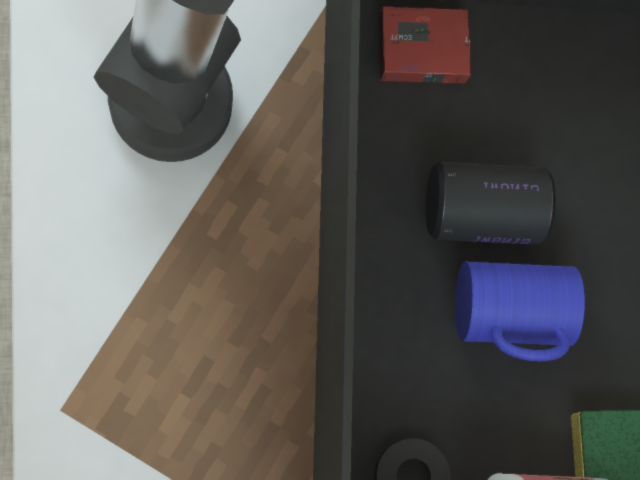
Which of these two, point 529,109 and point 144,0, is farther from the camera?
point 529,109

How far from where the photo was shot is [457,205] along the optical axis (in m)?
1.056

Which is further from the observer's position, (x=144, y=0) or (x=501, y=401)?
(x=501, y=401)

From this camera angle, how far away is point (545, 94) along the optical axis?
3.831ft

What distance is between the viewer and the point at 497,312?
1.038 meters

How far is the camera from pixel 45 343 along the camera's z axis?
3.490 feet

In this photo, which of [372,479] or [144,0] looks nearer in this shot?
[144,0]

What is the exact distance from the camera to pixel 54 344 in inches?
41.90

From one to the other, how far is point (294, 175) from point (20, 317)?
11.51 inches

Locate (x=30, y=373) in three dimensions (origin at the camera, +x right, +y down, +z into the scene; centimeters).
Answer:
(-26.6, 12.3, 105.6)

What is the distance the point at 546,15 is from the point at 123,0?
1.417ft

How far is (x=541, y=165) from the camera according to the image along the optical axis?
115.0 cm

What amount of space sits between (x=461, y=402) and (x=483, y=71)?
33.5 centimetres

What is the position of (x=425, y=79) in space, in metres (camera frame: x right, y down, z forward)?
(0.105, -0.160, 1.149)

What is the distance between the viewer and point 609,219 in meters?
1.145

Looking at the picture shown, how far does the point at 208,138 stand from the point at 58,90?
16.0 centimetres

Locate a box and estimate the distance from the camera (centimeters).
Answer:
[424,45], 113.9 centimeters

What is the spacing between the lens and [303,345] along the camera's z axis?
1.087 m
